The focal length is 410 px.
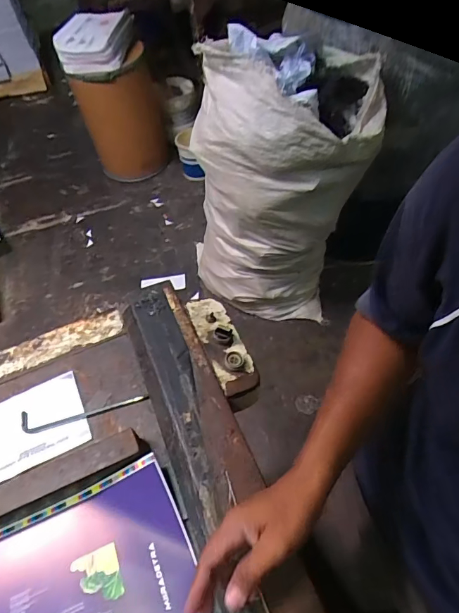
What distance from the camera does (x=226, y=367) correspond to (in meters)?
0.605

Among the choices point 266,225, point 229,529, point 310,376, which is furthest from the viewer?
point 310,376

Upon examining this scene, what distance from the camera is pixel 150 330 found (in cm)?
65.0

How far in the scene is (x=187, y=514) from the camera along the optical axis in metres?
0.502

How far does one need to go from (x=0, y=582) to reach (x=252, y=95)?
3.264 ft

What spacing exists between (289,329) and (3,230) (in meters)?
1.526

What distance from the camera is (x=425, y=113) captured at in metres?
1.155

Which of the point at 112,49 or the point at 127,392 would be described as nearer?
the point at 127,392

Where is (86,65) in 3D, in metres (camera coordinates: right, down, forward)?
(-0.617, -1.041, 1.792)

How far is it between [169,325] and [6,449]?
0.284m

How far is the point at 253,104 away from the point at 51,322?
1.197 m

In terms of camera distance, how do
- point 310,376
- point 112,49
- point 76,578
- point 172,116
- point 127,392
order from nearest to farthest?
point 76,578 < point 127,392 < point 310,376 < point 112,49 < point 172,116

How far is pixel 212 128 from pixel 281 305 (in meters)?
0.707

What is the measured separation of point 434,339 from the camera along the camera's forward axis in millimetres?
321

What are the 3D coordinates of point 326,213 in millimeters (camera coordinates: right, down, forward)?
(270, -260, 1155)

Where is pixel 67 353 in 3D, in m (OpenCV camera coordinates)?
(-0.259, 0.075, 0.662)

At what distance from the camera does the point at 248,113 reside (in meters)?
0.980

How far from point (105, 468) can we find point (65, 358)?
209mm

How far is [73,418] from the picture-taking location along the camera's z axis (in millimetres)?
592

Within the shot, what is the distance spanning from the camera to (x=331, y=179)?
105.8 centimetres

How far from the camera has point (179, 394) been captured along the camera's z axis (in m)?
0.582

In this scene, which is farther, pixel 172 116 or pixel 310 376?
pixel 172 116

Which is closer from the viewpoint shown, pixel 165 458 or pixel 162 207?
pixel 165 458
